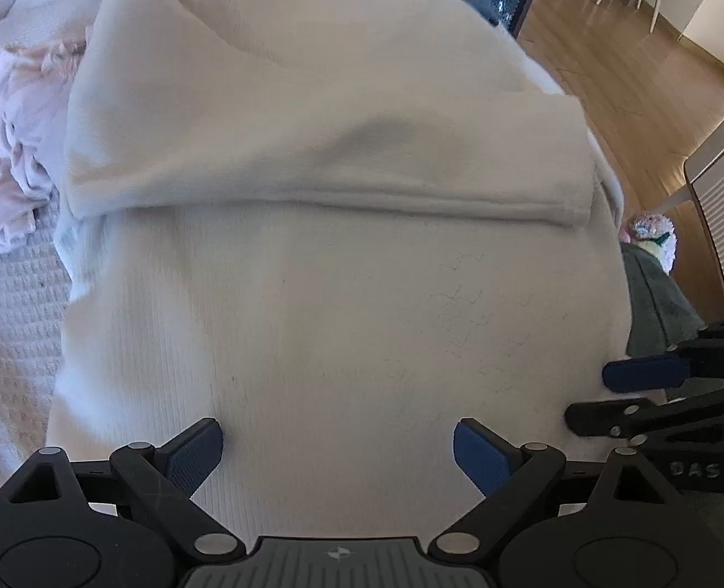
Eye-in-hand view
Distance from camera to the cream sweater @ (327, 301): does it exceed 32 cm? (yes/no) No
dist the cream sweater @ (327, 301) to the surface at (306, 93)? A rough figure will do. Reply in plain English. ~11 cm
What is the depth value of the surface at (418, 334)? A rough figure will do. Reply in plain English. It's roughly 18 cm from the lens.
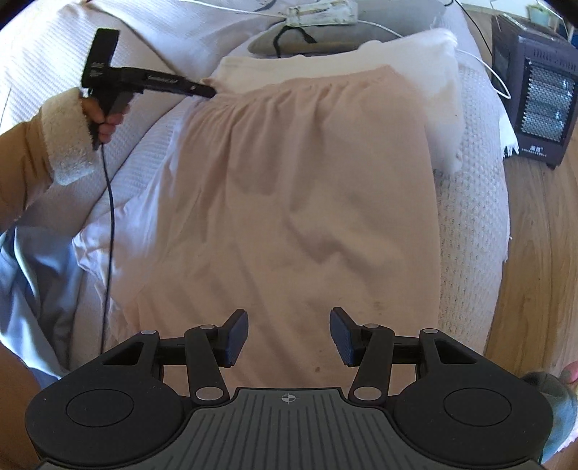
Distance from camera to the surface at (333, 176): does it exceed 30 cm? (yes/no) No
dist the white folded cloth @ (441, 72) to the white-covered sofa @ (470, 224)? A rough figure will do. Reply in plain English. ~14 cm
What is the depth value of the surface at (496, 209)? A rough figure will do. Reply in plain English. It's roughly 20 cm from the lens.
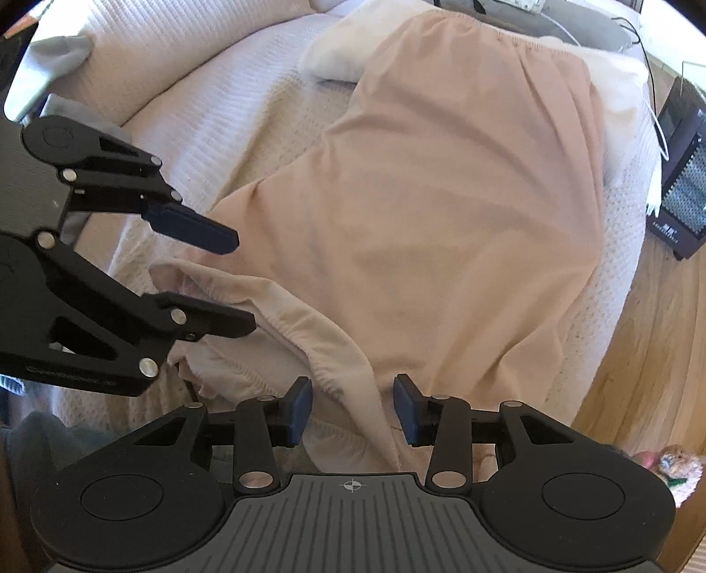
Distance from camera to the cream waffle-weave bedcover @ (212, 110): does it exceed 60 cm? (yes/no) No
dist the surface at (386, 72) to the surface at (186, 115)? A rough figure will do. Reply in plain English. ~27 cm
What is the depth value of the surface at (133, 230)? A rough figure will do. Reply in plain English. It's roughly 26 cm from the lens.
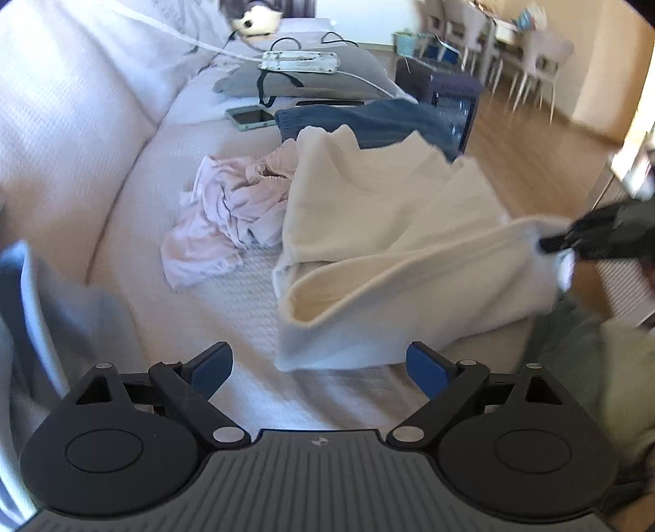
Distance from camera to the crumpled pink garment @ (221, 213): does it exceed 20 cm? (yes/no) Yes
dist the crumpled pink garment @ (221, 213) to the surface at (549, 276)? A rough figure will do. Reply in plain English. ~40 cm
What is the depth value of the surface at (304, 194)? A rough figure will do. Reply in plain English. It's roughly 31 cm from the lens.
